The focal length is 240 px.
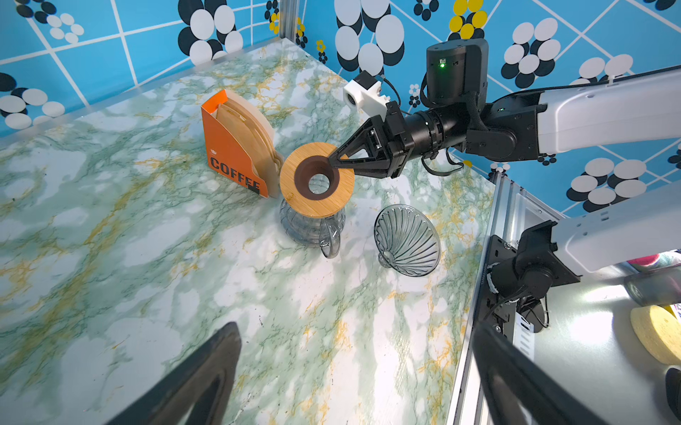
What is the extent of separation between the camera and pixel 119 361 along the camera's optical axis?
259mm

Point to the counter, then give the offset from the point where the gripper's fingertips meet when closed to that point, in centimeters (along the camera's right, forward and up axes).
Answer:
(147,258), offset (-27.4, 22.0, -2.5)

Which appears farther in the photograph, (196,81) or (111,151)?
(196,81)

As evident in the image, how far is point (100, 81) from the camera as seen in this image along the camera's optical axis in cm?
41.8

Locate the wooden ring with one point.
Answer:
(294, 200)

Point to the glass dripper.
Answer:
[407,241]

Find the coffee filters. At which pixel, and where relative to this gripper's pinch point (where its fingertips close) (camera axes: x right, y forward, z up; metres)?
(250,125), offset (-0.162, 0.275, 0.155)

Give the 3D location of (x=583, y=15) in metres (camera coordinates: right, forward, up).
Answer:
(0.409, 0.425, 0.304)

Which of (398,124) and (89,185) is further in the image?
(89,185)

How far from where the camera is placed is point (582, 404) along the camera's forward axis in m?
0.060

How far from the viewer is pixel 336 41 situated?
0.679 m

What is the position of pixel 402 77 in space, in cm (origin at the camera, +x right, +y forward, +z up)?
(12.7, 64.7, 30.2)

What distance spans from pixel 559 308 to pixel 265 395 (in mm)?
554

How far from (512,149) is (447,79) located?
10.9cm

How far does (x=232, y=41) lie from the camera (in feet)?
1.956

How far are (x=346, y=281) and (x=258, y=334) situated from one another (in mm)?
140

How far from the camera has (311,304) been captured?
0.348m

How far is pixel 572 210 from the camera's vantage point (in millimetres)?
625

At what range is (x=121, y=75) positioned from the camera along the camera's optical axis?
0.438m

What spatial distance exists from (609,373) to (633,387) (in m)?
0.047

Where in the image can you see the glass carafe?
[308, 229]

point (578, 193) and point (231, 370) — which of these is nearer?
point (231, 370)
